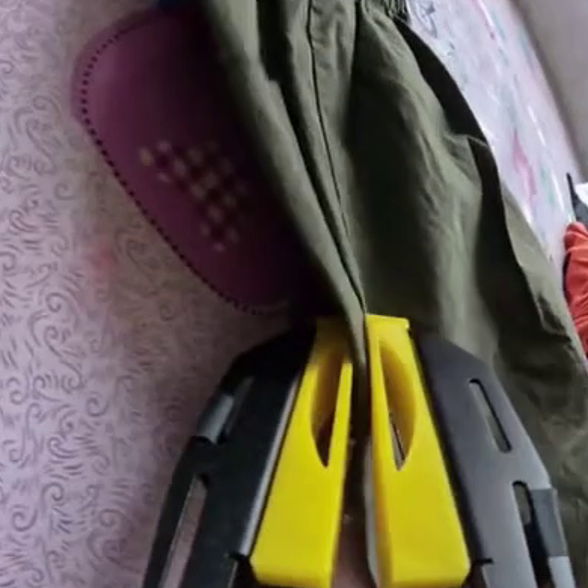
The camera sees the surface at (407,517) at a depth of 2.6in.
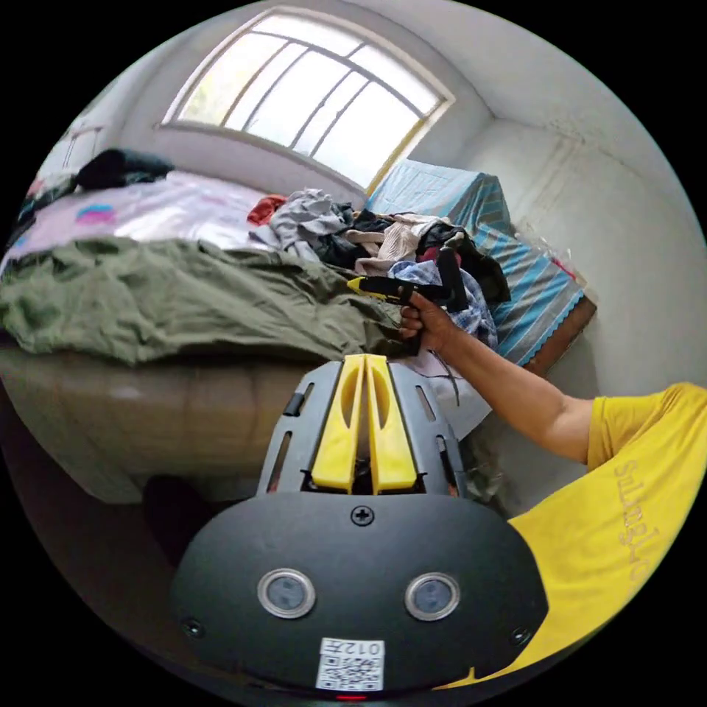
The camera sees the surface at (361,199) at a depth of 78.2in.
